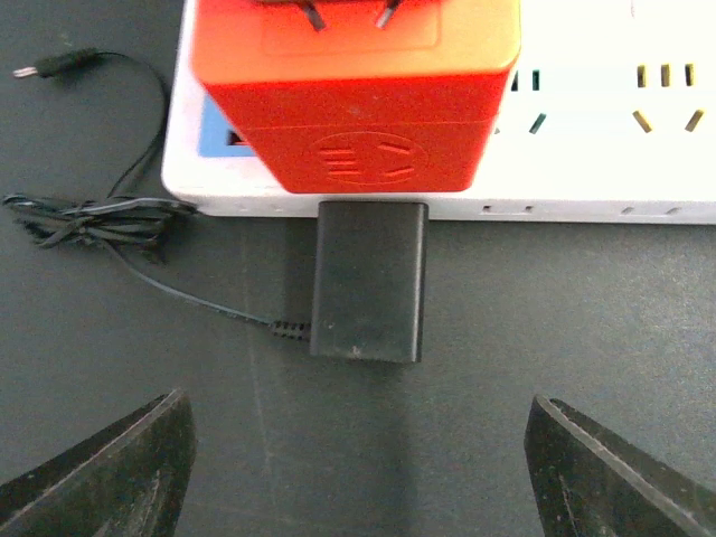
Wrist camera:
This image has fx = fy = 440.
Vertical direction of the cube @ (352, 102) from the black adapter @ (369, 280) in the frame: up
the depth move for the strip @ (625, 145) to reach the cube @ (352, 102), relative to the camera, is closer
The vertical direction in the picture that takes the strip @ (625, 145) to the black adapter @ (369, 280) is down.
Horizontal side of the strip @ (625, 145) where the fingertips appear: left
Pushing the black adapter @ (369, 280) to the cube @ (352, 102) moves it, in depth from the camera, closer
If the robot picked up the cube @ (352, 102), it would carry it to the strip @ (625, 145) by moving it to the right in the frame.
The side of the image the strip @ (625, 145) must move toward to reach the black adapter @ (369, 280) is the left.
